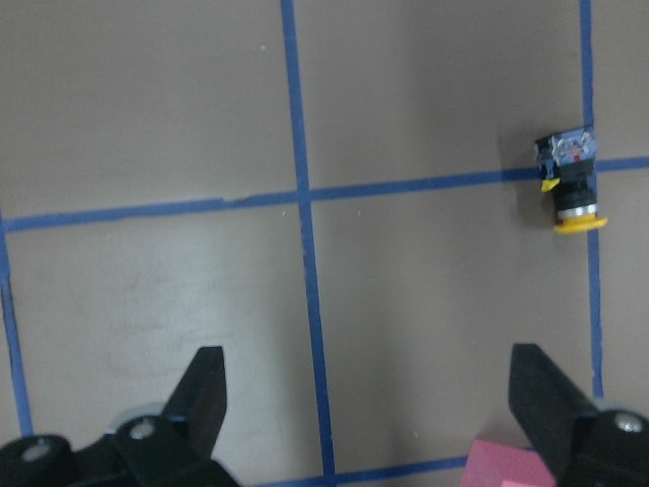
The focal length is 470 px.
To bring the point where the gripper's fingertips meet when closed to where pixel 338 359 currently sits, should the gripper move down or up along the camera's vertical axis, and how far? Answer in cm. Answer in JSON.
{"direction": "down", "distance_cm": 5.9}

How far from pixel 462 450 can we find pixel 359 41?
351 millimetres

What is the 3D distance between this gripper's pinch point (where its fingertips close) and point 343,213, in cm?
23.2

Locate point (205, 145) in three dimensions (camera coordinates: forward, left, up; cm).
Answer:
(37.0, 9.9, 7.5)

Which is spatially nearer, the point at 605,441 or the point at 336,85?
the point at 605,441

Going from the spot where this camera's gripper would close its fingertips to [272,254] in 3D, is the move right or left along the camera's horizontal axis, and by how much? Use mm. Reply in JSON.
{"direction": "left", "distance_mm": 60}

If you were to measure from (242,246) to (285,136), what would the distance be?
9.3 centimetres

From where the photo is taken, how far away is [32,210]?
36.6 centimetres

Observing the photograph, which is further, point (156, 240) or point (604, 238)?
point (604, 238)

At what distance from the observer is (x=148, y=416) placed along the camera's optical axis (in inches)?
4.23

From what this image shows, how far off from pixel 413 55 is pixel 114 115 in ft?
0.778

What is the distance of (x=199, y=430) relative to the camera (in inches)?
4.61

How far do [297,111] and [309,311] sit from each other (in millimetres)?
161

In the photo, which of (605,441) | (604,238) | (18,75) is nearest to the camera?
(605,441)

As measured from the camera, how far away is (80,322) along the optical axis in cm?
37.6

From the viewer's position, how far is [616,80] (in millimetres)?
390

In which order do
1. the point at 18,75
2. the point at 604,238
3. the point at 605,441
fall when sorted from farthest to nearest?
the point at 604,238
the point at 18,75
the point at 605,441

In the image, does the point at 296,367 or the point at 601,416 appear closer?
the point at 601,416

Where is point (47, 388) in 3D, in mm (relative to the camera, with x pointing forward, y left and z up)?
(378, 229, -117)

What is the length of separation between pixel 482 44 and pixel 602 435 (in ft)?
1.149

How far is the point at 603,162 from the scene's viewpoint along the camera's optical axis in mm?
396

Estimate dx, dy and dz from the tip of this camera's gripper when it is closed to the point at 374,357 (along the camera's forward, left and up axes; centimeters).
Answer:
(23.6, -2.4, -5.8)

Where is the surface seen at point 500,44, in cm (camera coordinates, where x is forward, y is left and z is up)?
(37.9, -13.4, 15.9)

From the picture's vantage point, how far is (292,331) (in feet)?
1.275

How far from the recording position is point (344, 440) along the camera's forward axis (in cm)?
40.0

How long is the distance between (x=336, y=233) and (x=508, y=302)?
0.157 meters

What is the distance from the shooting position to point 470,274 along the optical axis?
395 millimetres
